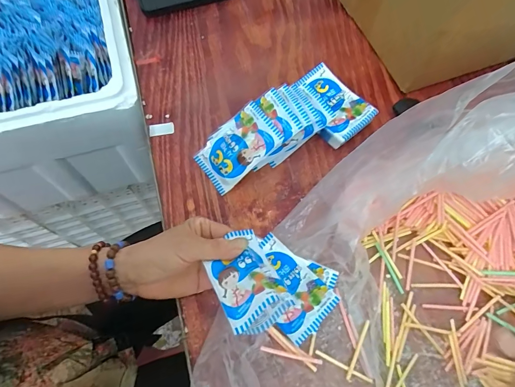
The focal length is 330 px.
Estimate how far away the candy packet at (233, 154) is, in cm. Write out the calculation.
Endpoints: (206, 175), (269, 118)
Real span ≈ 10.6 cm
Span in the image = √((269 − 206)² + (175 − 118)²) = 85 px
Distance from the camera = focal length × real span / span in the image = 330 × 10.6 / 85 = 41.2 cm
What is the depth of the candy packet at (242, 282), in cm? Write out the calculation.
Endpoints: (224, 236), (270, 327)
Real span ≈ 9.2 cm
Span in the image = √((270 − 224)² + (327 − 236)²) = 102 px
Distance from the camera = focal length × real span / span in the image = 330 × 9.2 / 102 = 29.8 cm
